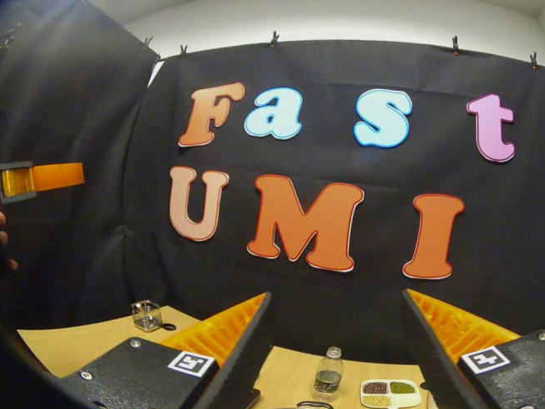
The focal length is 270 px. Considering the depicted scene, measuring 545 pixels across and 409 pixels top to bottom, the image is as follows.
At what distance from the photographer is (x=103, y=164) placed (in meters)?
1.056

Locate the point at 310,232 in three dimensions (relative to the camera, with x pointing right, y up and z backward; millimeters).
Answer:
(112, -94, -804)

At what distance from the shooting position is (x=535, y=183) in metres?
0.553

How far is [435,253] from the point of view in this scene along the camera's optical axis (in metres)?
0.660

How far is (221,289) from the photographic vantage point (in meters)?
0.922

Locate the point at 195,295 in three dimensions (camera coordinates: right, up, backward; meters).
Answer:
(-0.309, -0.389, -0.969)

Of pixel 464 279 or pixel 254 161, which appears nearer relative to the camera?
pixel 464 279

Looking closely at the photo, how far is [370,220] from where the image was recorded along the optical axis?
2.427 ft

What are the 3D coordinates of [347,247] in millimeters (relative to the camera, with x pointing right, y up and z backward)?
(212, -141, -759)

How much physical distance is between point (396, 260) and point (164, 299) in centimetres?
89.2

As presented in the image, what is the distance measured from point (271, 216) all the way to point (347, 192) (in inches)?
9.76

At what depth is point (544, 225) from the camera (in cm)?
53.3

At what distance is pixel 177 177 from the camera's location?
1.029 metres

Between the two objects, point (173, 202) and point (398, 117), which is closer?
point (398, 117)

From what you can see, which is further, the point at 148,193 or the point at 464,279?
the point at 148,193

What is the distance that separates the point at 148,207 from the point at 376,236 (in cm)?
89.0

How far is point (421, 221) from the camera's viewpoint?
0.682m

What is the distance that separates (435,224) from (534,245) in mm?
374

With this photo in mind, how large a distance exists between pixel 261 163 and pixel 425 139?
0.526m

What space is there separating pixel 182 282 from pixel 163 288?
0.102 m

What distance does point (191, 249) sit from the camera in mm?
987
